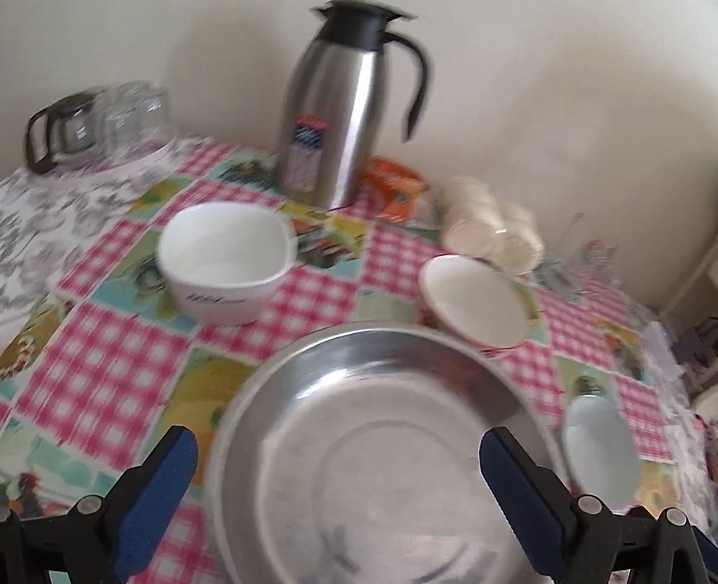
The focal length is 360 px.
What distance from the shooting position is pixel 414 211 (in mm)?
456

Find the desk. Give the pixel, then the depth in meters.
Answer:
(105,361), 0.226 meters

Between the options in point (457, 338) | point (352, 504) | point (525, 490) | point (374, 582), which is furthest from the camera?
point (457, 338)

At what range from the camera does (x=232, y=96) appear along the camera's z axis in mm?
518

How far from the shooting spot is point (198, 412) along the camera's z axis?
0.225 m

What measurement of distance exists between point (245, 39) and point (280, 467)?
1.957ft

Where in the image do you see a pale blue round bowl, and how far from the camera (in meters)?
[599,448], 0.264 meters

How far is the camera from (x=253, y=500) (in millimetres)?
168

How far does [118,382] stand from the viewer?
220 mm

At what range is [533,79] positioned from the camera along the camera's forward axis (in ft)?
1.426

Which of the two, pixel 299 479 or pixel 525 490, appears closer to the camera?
pixel 525 490

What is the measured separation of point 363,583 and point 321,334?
0.157 meters

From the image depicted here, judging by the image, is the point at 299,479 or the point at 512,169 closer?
the point at 299,479

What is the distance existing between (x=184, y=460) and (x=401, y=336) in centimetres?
17.9

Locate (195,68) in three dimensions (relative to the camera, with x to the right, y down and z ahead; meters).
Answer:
(-0.271, -0.399, 0.484)

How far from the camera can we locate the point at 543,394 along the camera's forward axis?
0.330 meters

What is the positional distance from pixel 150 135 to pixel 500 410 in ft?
1.922

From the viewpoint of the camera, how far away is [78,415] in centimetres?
18.8

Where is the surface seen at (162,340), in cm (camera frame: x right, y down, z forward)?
(-16.0, 3.6, 25.8)

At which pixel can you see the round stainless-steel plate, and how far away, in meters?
(385, 518), 0.186 meters
